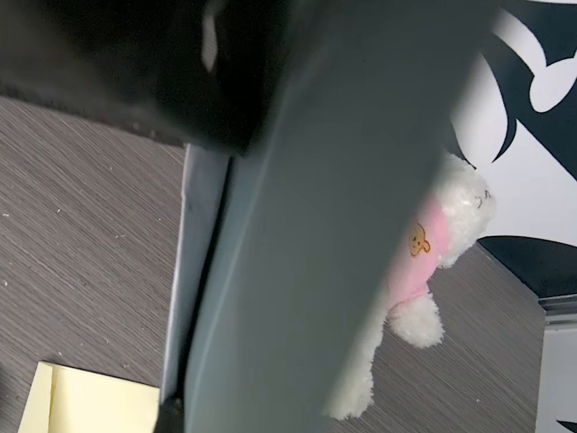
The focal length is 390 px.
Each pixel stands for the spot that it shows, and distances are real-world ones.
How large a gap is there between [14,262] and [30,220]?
0.117ft

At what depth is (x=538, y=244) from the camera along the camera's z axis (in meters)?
0.636

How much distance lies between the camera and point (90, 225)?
1.045ft

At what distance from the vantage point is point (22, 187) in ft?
0.960

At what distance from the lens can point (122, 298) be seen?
318 millimetres

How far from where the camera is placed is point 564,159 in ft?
1.753

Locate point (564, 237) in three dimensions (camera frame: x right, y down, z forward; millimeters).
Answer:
(341, 22, 611)

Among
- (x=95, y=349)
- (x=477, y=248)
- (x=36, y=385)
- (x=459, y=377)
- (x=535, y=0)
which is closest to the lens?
(x=36, y=385)

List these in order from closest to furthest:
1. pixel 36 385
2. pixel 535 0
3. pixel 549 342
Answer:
pixel 36 385, pixel 535 0, pixel 549 342

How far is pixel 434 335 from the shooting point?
42.8 cm

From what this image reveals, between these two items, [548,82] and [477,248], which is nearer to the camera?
[548,82]

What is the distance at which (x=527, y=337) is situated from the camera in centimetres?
62.8

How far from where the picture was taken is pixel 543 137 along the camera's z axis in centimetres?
52.1

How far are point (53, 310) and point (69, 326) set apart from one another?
0.061ft

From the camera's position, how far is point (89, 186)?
327mm

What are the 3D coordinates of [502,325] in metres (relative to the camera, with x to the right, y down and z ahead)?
(0.267, 0.131, 0.605)

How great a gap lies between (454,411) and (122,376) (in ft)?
1.245

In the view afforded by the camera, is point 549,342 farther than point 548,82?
Yes

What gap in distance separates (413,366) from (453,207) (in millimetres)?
174

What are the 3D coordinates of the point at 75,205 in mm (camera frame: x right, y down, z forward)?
(-191, -9, 315)

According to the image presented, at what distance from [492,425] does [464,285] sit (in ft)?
0.494

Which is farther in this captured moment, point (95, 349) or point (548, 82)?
point (548, 82)

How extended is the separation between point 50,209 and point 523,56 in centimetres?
48.9
